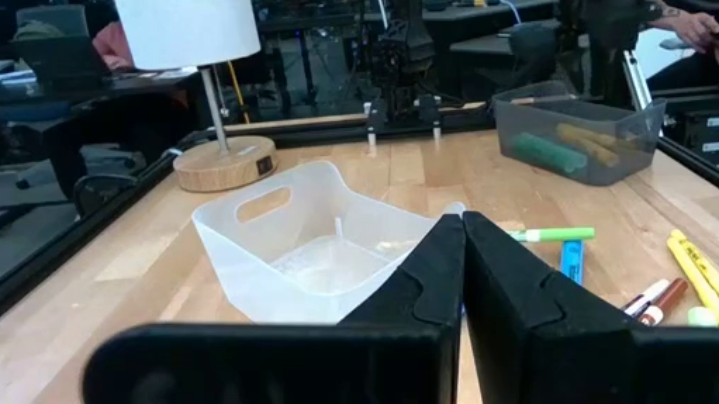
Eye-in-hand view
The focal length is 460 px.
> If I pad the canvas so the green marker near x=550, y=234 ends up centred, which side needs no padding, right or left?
Left.
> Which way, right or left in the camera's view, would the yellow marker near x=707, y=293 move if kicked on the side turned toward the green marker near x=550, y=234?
Right.
